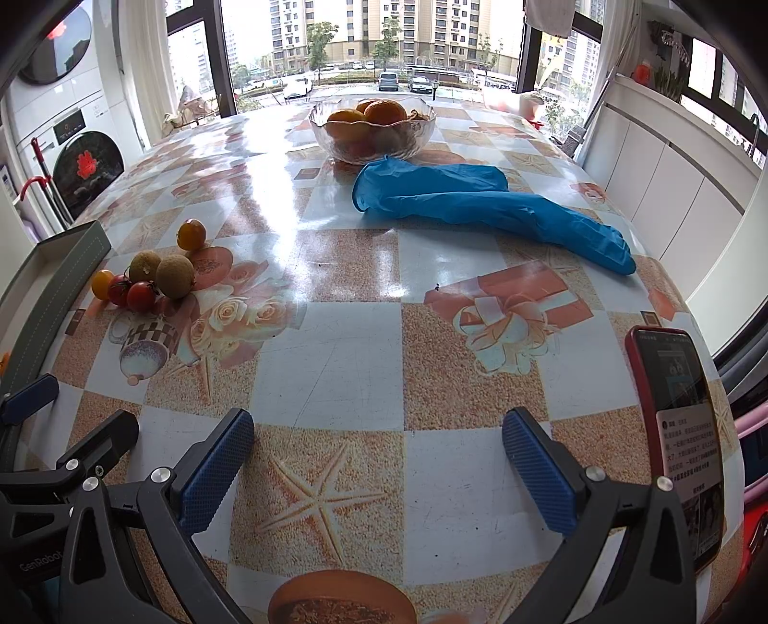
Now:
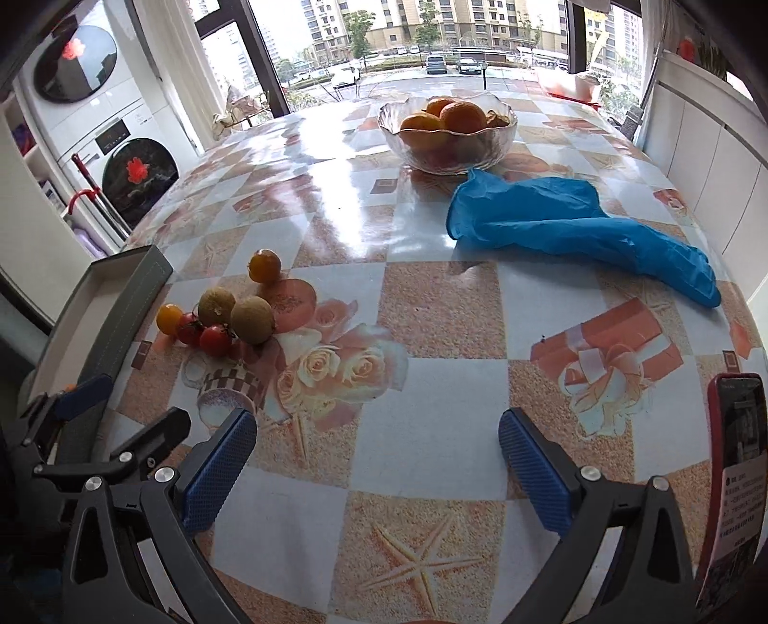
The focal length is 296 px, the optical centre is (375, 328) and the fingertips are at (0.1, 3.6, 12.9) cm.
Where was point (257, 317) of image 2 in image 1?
[179, 271]
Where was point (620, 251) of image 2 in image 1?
[521, 220]
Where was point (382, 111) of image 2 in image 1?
[314, 108]
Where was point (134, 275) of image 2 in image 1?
[75, 248]
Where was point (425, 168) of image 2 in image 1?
[346, 158]
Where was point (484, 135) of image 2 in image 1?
[400, 127]
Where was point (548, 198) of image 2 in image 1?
[455, 179]
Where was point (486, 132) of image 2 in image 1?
[401, 124]
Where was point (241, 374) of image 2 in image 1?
[160, 326]
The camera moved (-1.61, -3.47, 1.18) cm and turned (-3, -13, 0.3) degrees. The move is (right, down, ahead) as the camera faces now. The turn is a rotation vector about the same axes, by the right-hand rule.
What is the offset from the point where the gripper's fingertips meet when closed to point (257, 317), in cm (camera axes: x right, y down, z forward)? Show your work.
Same point in image 1: (179, 271)
Lens distortion: too large to triangulate
Depth ≈ 15.0 cm
Right of the camera ≈ -6.4 cm
Down from the camera ≈ -0.6 cm
Offset = (right, down, depth) - fingertips = (-6.4, -0.6, 15.0) - (0.1, 3.6, 12.9) = (-6.5, -4.2, 2.1) cm
Would the fingertips close on that exact spot? no
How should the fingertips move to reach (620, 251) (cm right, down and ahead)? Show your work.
Same point in image 1: (521, 220)
Lens distortion: large, but it mostly cancels out here
Without the rotation = (521, 220) rotated by (3, 13, -0.3) degrees = (621, 182)
Shift in y = 182 - 251 = -69 px
Pixels from centre = 182 - 328 = -146 px
Depth = (focal length × move down - pixels from centre × move ahead) / shift = (296 × (-3.47) - (-146) × 1.18) / (-69) = (-1027.12 - (-172.28)) / (-69) = -854.84 / (-69) = 12.4 cm
Right of the camera ≈ 14.3 cm
Down from the camera ≈ -4.5 cm
Offset = (right, down, depth) - fingertips = (14.3, -4.5, 12.4) - (0.1, 3.6, 12.9) = (14.2, -8.1, -0.5) cm
Would the fingertips close on that exact spot? no
